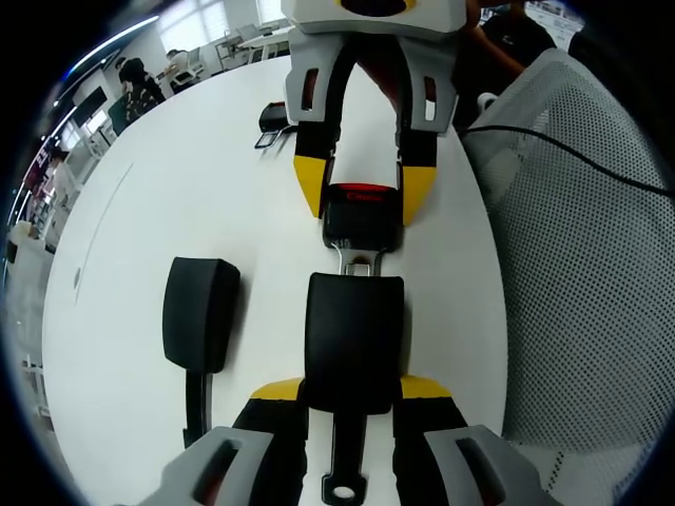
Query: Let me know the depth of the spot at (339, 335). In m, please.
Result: Approximately 0.103 m
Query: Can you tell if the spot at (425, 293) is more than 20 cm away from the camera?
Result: Nope
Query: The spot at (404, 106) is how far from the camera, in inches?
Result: Approximately 4.2 in
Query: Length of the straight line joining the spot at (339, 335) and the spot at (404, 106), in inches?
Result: Approximately 5.3 in
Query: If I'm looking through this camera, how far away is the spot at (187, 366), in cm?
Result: Approximately 10.7 cm
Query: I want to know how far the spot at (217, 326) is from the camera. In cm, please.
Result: Approximately 12.2 cm
